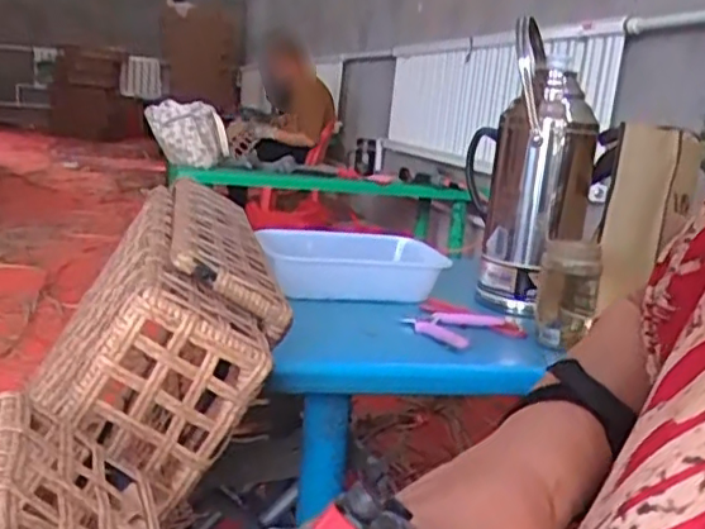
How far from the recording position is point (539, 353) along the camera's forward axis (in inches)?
38.28

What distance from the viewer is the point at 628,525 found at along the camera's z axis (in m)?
0.216

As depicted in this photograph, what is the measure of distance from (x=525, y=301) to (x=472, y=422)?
2.545 feet

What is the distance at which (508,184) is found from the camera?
115.8 cm

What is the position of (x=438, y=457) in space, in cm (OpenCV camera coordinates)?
(20.6, 46.1, 177.0)

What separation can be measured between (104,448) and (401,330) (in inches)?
20.05

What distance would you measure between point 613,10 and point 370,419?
1.710 metres

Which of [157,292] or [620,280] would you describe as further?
[620,280]

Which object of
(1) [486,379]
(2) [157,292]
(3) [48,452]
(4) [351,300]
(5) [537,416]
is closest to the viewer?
(5) [537,416]

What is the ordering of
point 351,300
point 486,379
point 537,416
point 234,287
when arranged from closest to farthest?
point 537,416, point 234,287, point 486,379, point 351,300

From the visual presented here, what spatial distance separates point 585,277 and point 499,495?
77.1cm

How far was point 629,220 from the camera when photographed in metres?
1.011

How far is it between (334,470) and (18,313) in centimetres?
182.2

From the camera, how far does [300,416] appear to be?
3.912ft

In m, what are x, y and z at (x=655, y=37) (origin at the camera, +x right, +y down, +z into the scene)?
(0.863, -0.648, 2.114)

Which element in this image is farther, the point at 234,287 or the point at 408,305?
the point at 408,305

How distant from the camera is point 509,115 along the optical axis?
3.730ft

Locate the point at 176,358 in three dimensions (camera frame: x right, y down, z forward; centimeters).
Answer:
(-14.6, 7.8, 61.4)

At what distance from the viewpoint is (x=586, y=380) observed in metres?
0.336

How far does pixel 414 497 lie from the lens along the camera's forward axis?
0.248 m

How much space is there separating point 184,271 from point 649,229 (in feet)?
2.156

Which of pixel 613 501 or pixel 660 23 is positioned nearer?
pixel 613 501

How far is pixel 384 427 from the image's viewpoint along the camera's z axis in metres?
1.784
